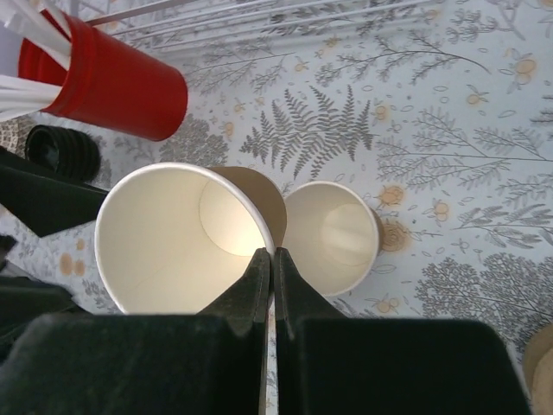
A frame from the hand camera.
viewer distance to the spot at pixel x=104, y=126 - 40.4cm
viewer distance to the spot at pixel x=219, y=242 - 22.7cm
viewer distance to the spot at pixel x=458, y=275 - 29.4cm
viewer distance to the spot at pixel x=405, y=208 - 31.6cm
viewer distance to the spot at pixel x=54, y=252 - 60.3cm
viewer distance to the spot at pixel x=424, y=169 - 30.9cm
